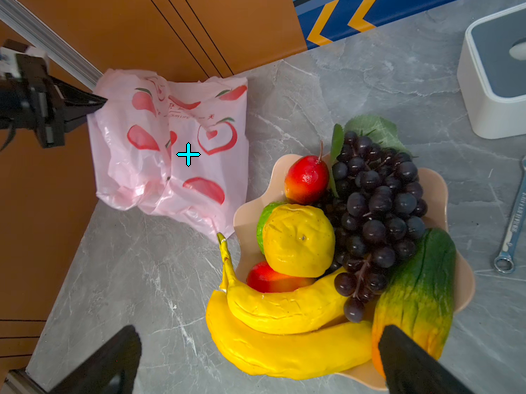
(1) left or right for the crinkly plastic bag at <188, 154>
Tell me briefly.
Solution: Left, judging by the image.
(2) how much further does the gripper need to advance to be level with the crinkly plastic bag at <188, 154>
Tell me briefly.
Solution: 312 mm or so.
